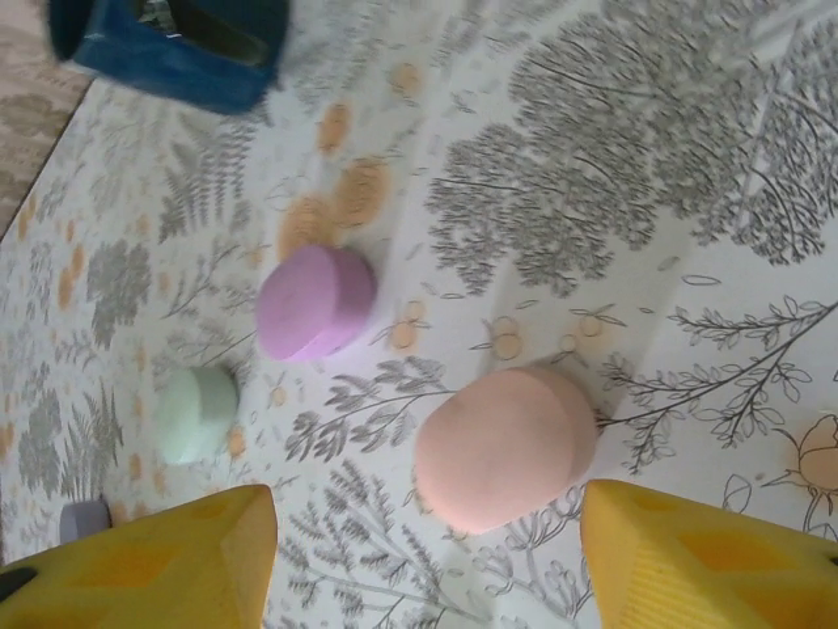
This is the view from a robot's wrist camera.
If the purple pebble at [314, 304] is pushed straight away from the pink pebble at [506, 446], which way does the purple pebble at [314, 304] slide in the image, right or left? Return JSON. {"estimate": "left"}
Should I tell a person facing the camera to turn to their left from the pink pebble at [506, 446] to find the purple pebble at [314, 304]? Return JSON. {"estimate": "no"}
